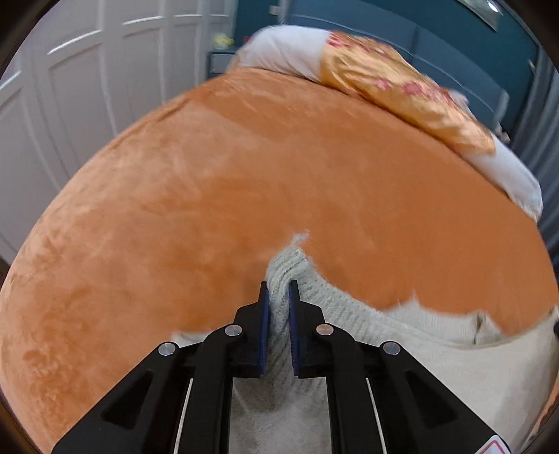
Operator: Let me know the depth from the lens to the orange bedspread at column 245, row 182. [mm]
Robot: 251 millimeters.
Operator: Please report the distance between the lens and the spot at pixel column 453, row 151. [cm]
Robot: 56.7 centimeters.
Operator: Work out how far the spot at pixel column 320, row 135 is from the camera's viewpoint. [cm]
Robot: 36.5 centimeters.
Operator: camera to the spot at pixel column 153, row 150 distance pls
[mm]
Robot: 259 millimeters.
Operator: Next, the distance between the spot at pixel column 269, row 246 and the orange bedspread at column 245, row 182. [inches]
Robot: 3.6 inches.
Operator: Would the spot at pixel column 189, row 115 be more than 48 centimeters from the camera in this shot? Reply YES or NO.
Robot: NO.
